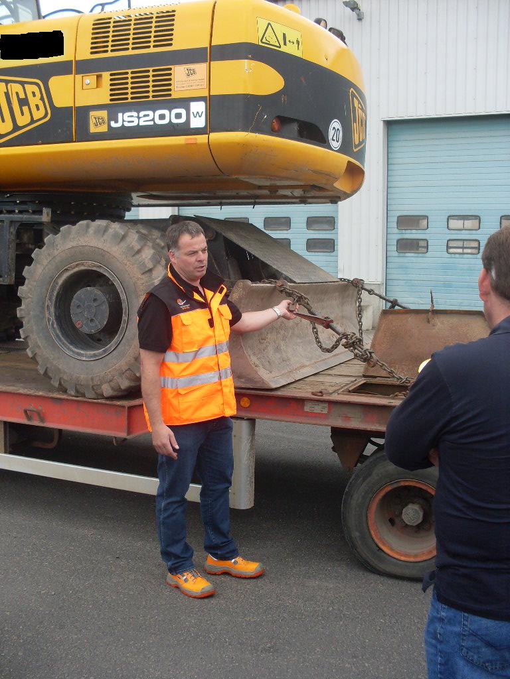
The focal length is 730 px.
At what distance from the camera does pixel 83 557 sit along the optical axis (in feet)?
14.6

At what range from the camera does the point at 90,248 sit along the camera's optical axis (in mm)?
4754

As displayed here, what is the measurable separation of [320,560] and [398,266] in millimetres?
9337

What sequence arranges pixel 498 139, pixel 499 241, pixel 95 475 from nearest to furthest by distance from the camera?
pixel 499 241 < pixel 95 475 < pixel 498 139

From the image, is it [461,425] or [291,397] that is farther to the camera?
[291,397]

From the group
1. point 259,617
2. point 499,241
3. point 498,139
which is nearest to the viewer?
point 499,241

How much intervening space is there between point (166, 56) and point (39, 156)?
117 cm

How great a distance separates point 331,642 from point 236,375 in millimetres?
1632

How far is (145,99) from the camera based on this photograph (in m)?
4.49

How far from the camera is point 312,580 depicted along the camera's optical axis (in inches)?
164

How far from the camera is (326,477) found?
5.99 metres

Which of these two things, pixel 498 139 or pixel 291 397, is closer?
pixel 291 397

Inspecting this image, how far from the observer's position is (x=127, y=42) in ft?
15.0

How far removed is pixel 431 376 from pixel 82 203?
448 cm

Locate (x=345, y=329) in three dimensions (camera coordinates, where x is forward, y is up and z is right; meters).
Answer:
(6.15, 0.08, 0.77)

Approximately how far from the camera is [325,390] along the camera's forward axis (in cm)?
437

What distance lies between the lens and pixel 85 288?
4.79m

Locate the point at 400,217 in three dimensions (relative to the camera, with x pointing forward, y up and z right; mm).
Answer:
(13047, 2189, 2619)

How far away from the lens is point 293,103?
4.43 metres

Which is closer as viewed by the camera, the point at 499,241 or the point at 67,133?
the point at 499,241

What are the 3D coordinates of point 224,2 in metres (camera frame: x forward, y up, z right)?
(4.25, 1.98, -0.18)

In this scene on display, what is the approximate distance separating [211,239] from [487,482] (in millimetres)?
3987

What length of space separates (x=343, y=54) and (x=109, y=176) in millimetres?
1782
